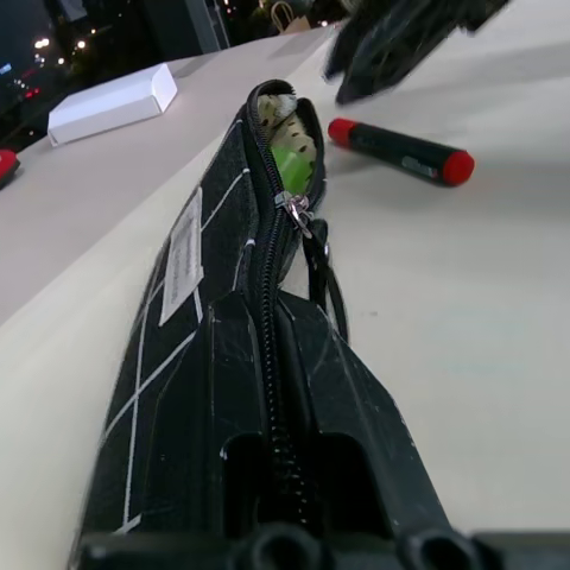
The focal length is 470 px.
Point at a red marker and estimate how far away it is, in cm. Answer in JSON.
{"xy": [439, 163], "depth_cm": 24.3}
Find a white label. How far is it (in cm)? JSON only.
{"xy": [184, 273], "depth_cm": 15.8}
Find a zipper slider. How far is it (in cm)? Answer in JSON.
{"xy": [295, 204], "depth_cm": 12.8}
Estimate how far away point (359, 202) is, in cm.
26.6
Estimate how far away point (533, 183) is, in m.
0.228
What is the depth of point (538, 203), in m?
0.216
